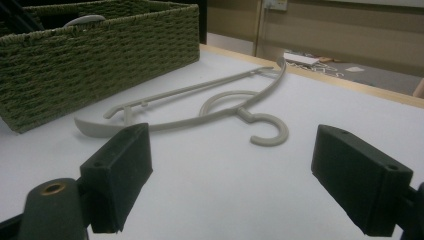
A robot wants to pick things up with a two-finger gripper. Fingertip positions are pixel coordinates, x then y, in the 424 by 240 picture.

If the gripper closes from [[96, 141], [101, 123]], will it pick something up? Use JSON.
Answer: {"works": true}

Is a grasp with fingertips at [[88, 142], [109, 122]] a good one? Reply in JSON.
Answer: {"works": true}

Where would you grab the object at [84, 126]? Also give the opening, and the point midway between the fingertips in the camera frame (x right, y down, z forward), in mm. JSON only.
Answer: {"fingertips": [[87, 143], [107, 122]], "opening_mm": 47, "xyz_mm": [-155, 17, 297]}

